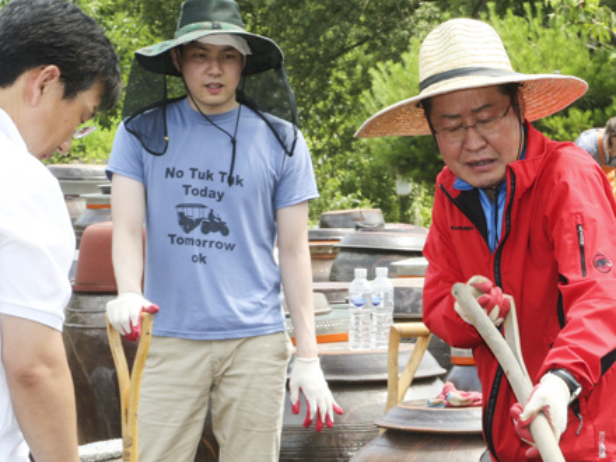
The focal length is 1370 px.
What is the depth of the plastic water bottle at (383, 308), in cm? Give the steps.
Edge pixels: (381, 266), (381, 349)
Actual size ~ 39.7 cm
Size in the image = 349 - 266 = 83 px
Distance from the camera = focal length * actual size / size in the image = 1370 * 39.7 / 83 = 655.3 cm
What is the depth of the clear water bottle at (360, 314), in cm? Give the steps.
Edge pixels: (358, 268), (360, 349)
Actual size ~ 38.7 cm
Size in the image = sqrt((360 - 358)**2 + (349 - 268)**2) = 81 px
Distance from the camera = focal length * actual size / size in the image = 1370 * 38.7 / 81 = 654.6 cm
